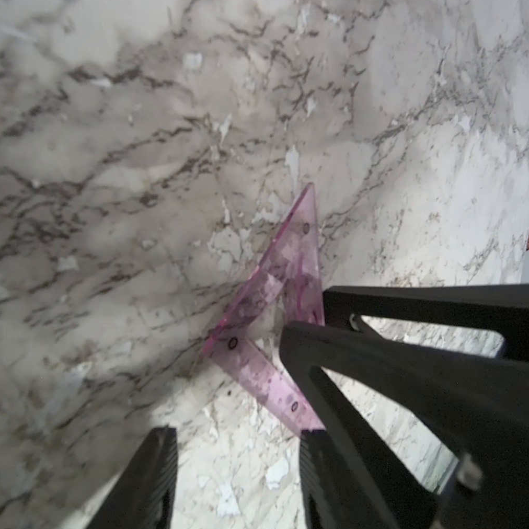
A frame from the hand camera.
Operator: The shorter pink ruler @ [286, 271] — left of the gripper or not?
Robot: No.
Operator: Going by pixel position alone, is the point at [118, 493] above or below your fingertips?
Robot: Below.
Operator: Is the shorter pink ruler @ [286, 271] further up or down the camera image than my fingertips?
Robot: Up.
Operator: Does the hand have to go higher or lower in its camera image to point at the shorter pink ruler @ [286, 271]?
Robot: up
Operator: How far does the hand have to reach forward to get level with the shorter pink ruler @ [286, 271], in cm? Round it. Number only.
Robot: 5
